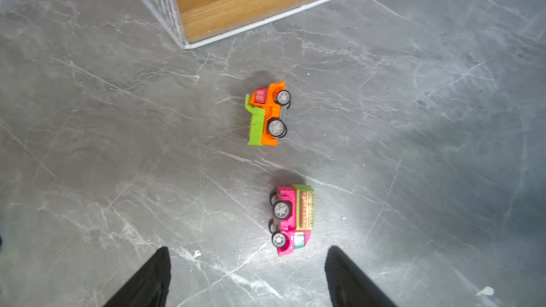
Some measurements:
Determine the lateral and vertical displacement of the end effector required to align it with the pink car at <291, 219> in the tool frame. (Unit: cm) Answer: 3.4 to the right, then 3.2 down
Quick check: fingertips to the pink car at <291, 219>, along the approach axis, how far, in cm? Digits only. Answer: 5.4
